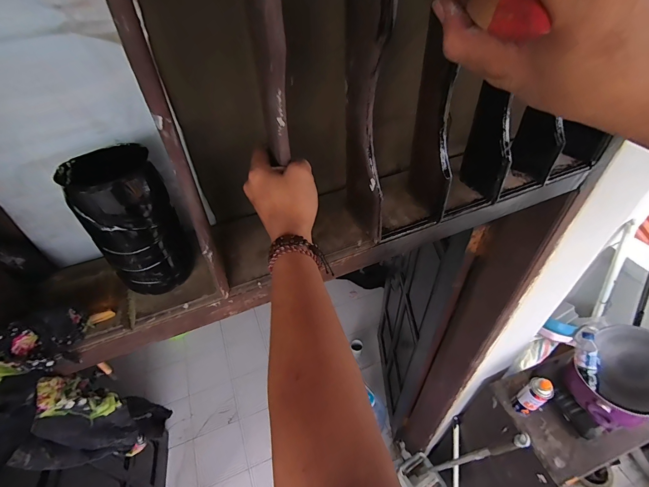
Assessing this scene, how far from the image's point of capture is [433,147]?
424 mm

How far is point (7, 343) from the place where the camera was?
30.2 centimetres

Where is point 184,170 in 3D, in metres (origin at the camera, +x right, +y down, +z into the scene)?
(-0.132, -0.069, 0.307)

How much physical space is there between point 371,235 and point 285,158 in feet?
0.54

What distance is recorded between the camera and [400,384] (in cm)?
186.8

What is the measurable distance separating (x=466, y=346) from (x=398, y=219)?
962 mm

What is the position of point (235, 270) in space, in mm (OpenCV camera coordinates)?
(-110, 34, 403)

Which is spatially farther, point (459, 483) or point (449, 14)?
point (459, 483)

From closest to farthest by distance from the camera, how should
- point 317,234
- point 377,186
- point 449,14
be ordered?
point 449,14
point 377,186
point 317,234

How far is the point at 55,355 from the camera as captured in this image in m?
0.32

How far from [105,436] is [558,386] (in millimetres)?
1337

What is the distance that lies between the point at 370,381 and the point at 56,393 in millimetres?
2126

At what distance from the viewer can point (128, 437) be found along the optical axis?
452 millimetres

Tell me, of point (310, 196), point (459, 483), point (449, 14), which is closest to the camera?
point (449, 14)

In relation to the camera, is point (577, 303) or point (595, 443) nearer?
point (595, 443)

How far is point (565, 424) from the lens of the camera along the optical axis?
110.9 cm

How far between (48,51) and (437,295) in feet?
4.01

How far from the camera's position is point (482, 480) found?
1.39 meters

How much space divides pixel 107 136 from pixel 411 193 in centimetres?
40.9

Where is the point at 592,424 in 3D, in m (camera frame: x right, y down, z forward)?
(0.877, 0.591, 1.059)

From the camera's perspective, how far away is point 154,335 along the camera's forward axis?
370 millimetres

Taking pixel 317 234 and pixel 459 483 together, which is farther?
pixel 459 483

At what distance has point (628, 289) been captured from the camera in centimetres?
197.0
